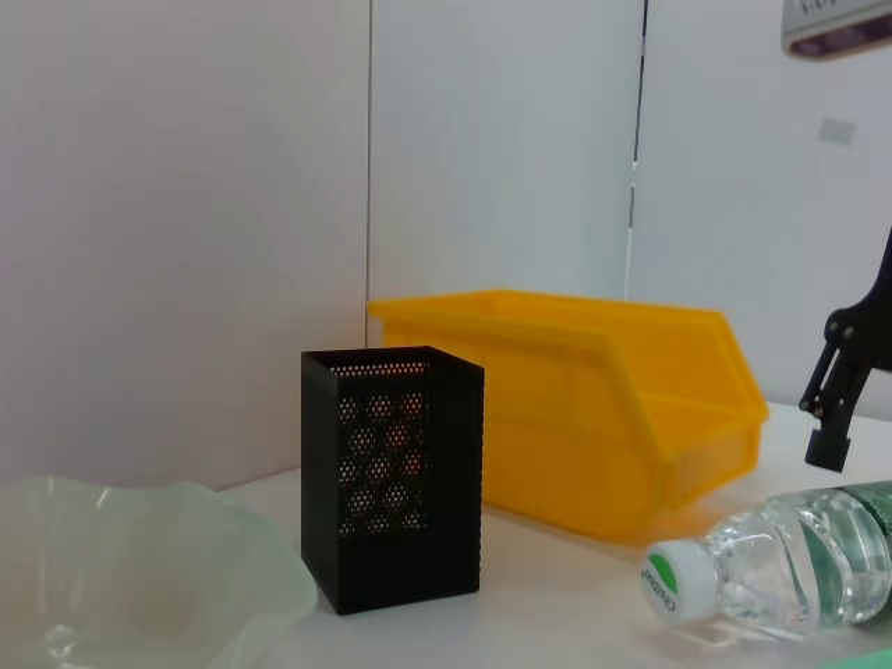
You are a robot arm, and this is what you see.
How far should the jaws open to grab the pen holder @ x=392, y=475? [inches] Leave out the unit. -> 3.5
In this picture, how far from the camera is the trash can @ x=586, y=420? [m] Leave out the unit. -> 0.451
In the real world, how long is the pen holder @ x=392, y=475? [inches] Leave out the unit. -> 5.0
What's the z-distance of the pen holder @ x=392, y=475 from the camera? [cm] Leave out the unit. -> 37.7
